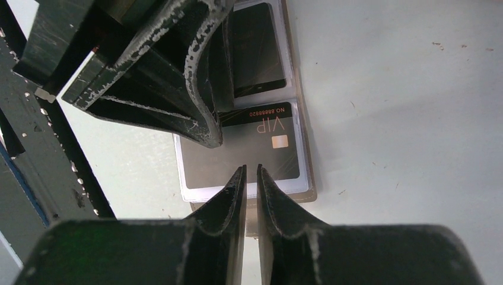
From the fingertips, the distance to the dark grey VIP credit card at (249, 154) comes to 4 cm.
